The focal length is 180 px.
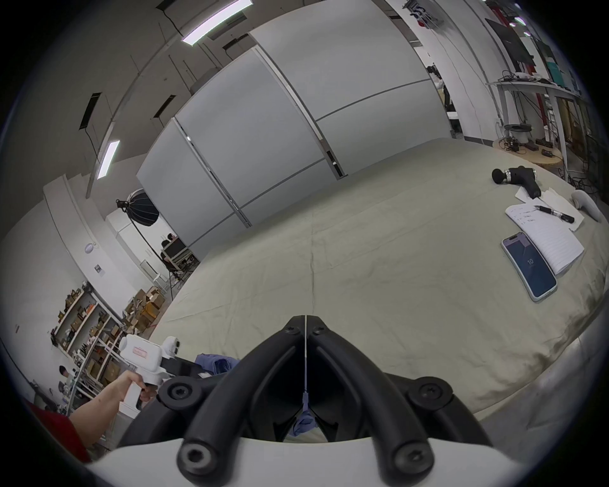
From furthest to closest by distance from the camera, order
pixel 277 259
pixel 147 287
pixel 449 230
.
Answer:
1. pixel 147 287
2. pixel 277 259
3. pixel 449 230

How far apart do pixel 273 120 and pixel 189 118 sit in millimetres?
850

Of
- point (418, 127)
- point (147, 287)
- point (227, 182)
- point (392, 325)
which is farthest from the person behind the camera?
point (147, 287)

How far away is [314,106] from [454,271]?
4.756 feet

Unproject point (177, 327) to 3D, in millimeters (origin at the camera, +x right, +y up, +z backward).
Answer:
(-600, -397, -656)

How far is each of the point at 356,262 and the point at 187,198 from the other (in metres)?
1.92

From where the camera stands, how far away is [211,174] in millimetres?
1500

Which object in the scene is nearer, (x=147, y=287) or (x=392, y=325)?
(x=392, y=325)

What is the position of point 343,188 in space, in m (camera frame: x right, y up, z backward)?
(0.204, 0.289, -0.897)

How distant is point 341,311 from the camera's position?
348 mm

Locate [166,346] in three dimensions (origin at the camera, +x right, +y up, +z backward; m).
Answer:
(-0.299, -0.223, -0.276)

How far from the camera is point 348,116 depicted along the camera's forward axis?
3.827ft

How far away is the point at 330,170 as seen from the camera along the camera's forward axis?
1.43 metres

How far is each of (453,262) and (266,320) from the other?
45.3 cm

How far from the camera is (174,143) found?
4.338 feet

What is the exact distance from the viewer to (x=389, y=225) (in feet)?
1.54

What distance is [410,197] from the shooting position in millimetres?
510

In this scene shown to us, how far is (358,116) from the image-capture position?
115.7 centimetres

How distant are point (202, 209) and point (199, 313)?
139.8 cm

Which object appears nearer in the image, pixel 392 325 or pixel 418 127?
pixel 392 325

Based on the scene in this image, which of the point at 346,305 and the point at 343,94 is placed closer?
the point at 346,305

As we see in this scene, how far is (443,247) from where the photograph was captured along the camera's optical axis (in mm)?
313

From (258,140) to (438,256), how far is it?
1.51m
